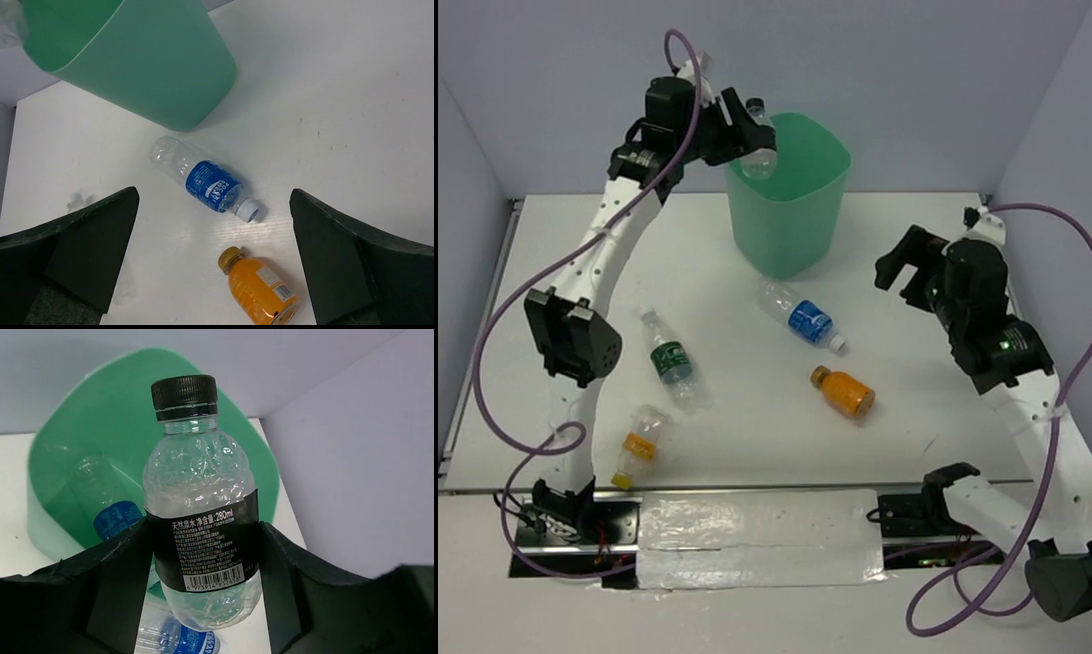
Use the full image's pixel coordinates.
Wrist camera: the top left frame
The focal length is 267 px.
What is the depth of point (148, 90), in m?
0.361
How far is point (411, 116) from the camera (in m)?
0.359
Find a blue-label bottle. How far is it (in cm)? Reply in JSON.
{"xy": [203, 183], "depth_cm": 39.9}
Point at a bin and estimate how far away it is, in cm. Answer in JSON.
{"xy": [149, 61], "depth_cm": 32.5}
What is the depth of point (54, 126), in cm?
69.9
